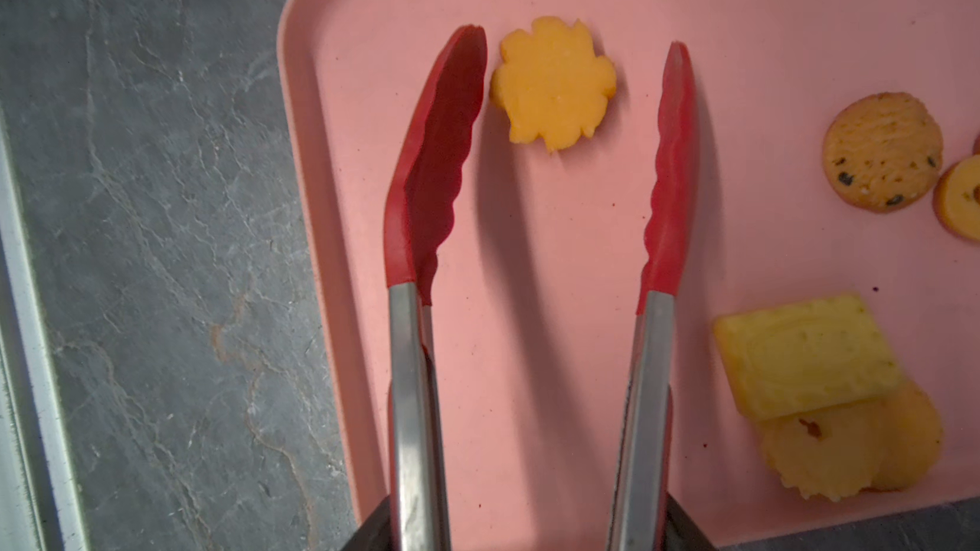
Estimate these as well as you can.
width of the flower-shaped cookie? [centimeters] Tell me briefly.
Just about 4.1 cm.

What's the camera depth reading for the pink tray? [centimeters] Answer in a sentence.
I'd say 15.4 cm.

Find the distance between the flower-shaped cookie and the camera. [centimeters] Tell me briefly.
Around 14.1 cm.

